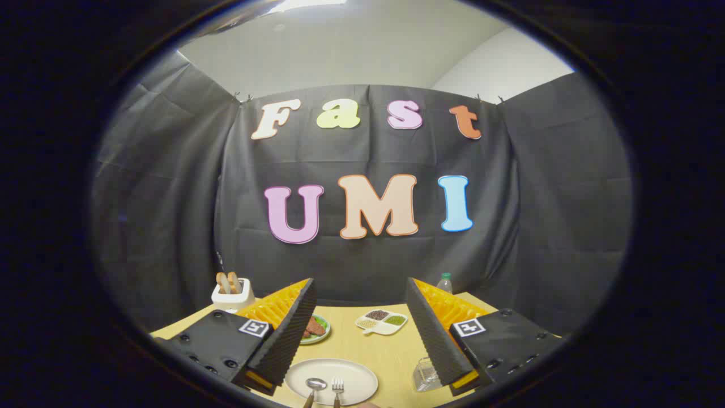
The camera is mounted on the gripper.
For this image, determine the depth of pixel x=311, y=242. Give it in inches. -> 32.0
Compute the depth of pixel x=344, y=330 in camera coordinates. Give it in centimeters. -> 52.4
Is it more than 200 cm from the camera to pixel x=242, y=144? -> no
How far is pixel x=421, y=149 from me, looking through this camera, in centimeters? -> 85.6
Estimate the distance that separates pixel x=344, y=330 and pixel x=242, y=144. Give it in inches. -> 46.1
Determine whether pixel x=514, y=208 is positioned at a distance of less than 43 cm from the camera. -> no
